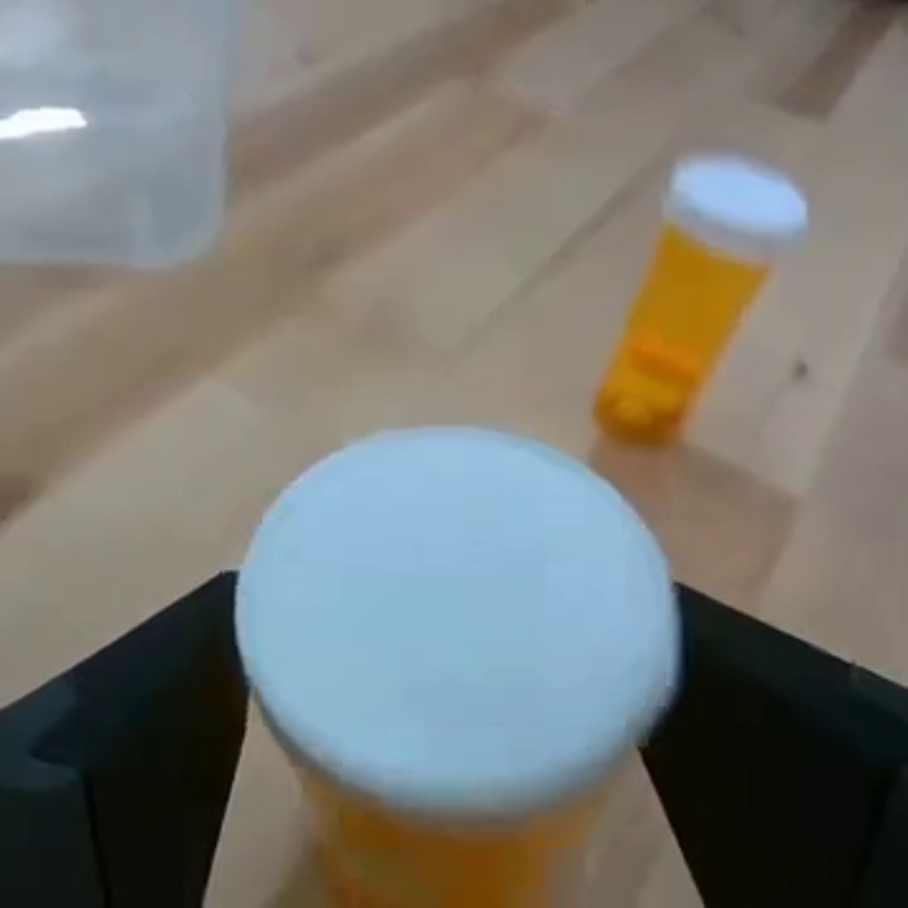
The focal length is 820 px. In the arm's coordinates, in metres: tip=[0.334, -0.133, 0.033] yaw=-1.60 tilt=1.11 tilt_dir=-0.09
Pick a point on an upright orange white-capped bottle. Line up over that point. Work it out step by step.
Upright orange white-capped bottle: pixel (457, 662)
Where the gripper would land: (426, 604)
Offset right in the picture ≈ -0.002 m
Offset up in the picture ≈ -0.021 m
Picture right, in the arm's axes = (cos(yaw), sin(yaw)) = (cos(-1.60), sin(-1.60)) = (-0.029, -1.000)
Picture up, in the arm's axes = (-sin(yaw), cos(yaw)) = (1.000, -0.029)
Move = offset right × picture right + offset up × picture up = -0.002 × (-0.029, -1.000) + (-0.021) × (1.000, -0.029) = (-0.021, 0.003) m
New position = tip + move = (0.334, -0.133) + (-0.021, 0.003) = (0.313, -0.130) m
Distance to move = √((-0.021)² + 0.003²) = 0.021 m
Lined up before moving (within 0.02 m)? 0.021 ≥ 0.02, so no
